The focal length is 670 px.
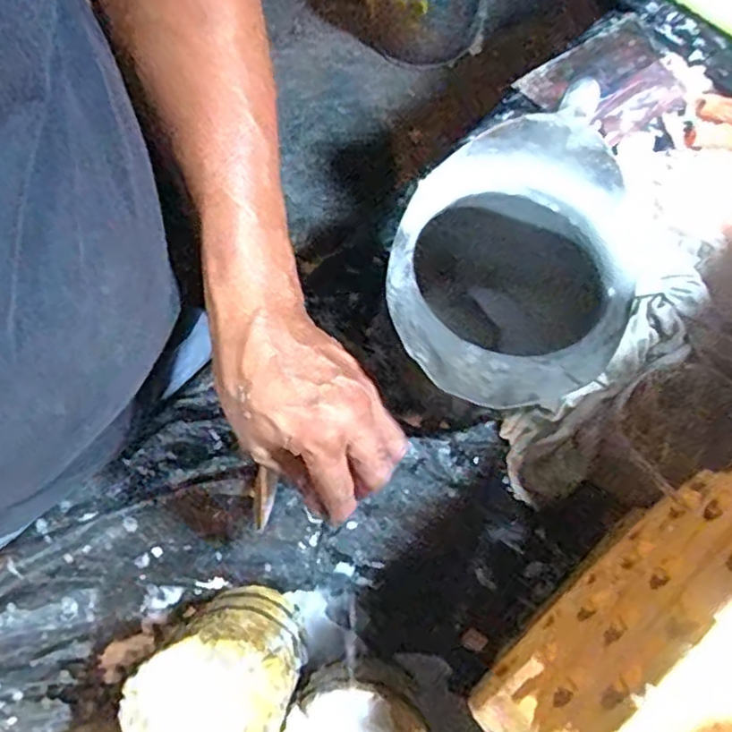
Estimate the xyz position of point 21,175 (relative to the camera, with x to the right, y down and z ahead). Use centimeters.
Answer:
(-12.2, -6.7, 23.8)

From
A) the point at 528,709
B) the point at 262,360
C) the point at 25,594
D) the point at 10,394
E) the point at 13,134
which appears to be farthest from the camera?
the point at 25,594

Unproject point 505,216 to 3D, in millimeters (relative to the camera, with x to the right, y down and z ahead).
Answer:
(105, -113, 505)

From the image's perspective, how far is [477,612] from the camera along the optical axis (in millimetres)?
536

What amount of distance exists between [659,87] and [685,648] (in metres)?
0.55

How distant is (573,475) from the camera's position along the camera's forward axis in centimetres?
50.5

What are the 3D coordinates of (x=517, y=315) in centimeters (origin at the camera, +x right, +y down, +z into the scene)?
(13.0, -4.3, 57.6)

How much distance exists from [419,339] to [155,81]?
201mm

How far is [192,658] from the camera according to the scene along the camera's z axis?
0.38 m

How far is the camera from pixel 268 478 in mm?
554

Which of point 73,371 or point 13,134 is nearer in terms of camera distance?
point 13,134

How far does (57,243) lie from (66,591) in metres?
0.38

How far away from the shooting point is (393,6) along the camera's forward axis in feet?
4.43

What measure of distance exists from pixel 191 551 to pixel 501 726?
0.942ft

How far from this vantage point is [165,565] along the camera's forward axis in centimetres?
54.5

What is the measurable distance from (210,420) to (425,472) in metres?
0.19

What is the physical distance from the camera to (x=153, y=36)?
0.35 m

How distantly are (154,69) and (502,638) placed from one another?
0.47m

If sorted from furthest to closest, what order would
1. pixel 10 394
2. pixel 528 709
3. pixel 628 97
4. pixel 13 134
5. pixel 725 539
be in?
pixel 628 97, pixel 528 709, pixel 725 539, pixel 10 394, pixel 13 134

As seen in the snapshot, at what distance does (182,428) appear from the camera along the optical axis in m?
0.57

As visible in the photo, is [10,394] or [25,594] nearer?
[10,394]

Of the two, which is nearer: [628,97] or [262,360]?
[262,360]

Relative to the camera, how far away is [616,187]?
420 millimetres
